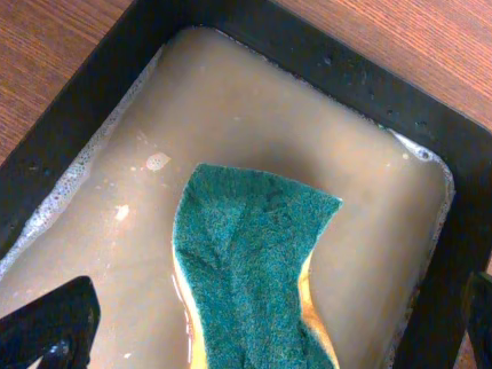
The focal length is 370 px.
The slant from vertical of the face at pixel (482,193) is 4 deg.
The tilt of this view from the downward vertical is 13 deg.
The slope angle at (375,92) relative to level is 85 deg.
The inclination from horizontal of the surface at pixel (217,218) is 8 deg.
